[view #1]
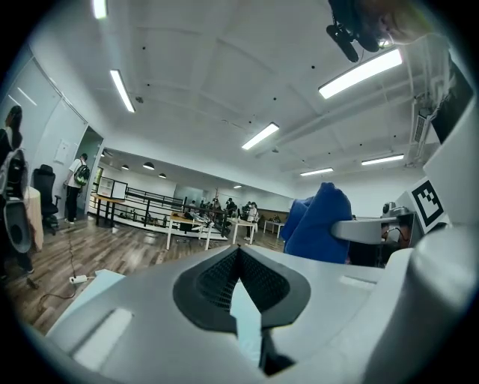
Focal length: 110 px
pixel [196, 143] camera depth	3.5 metres
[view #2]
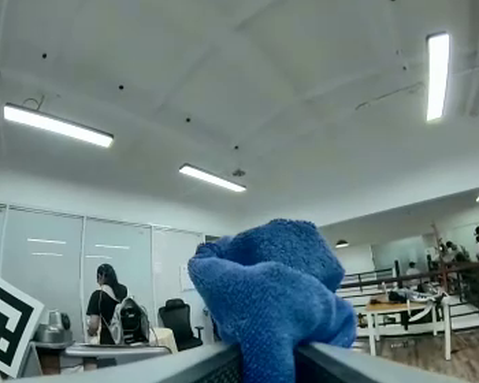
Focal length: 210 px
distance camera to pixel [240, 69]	2.5 metres
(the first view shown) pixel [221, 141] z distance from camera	3.9 metres
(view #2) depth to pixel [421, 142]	2.8 metres
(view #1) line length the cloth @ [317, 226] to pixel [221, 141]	4.2 metres
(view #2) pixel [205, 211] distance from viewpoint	4.4 metres
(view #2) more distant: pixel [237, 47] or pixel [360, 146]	pixel [360, 146]
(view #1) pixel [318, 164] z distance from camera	3.8 metres
